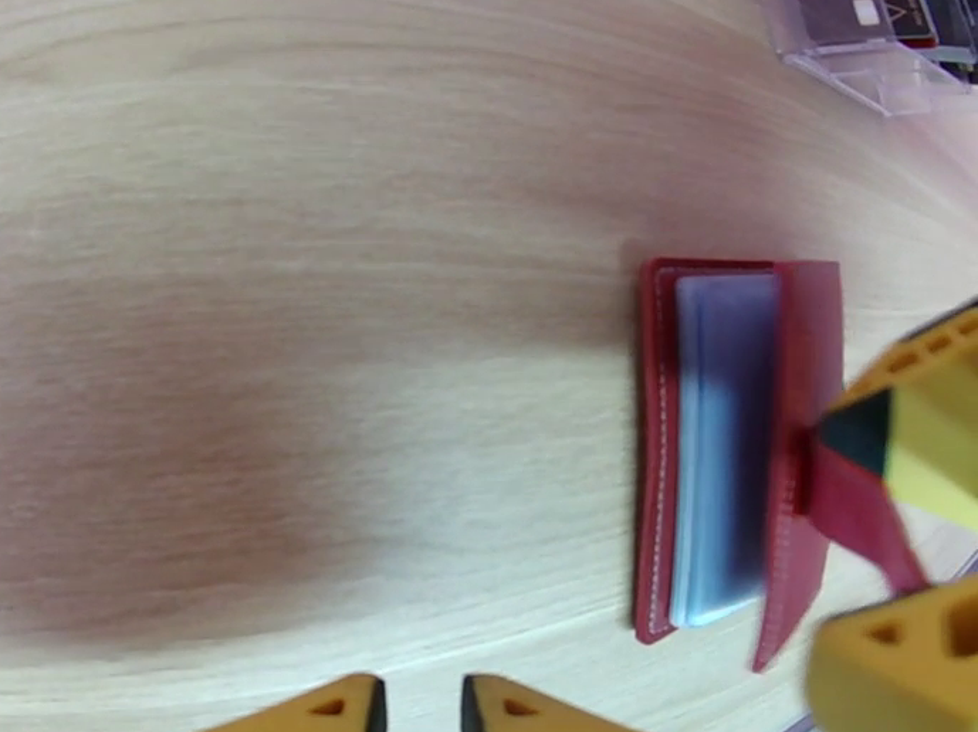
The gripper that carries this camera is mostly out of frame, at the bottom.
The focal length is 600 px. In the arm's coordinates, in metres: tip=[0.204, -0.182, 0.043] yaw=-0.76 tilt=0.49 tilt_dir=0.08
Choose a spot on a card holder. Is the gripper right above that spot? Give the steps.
Card holder: at (806, 334)
Going straight down, the gripper lands at: (365, 602)
Offset right in the picture: about 0.098 m
Offset up in the picture: about 0.061 m
Picture right, in the arm's axes = (cos(yaw), sin(yaw)) = (cos(-0.76), sin(-0.76)) = (0.725, -0.689)
Picture up, in the arm's axes = (-sin(yaw), cos(yaw)) = (0.689, 0.725)
Move = offset right * picture right + offset up * picture up = 0.098 * (0.725, -0.689) + 0.061 * (0.689, 0.725) = (0.113, -0.023) m
Goal = tip + move = (0.204, -0.182) + (0.113, -0.023) = (0.317, -0.205) m
Length of the move = sqrt(0.113^2 + (-0.023)^2) = 0.115 m
Lined up (within 0.02 m)? 0.115 >= 0.02, so no
